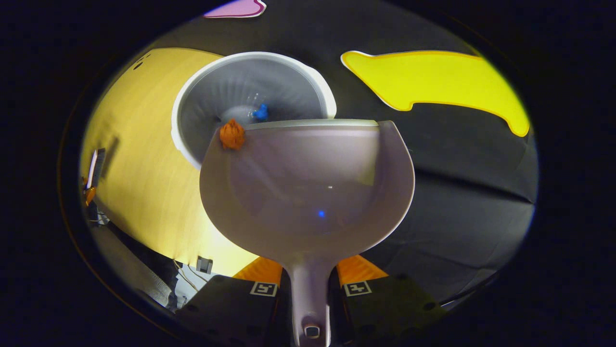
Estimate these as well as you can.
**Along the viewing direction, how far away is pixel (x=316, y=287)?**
0.08 meters

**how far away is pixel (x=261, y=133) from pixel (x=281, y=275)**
0.17 meters

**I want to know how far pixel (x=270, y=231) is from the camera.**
0.15 meters

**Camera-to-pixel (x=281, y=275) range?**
0.08 meters

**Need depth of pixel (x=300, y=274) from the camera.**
0.09 meters

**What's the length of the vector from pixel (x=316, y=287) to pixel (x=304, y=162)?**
0.14 meters

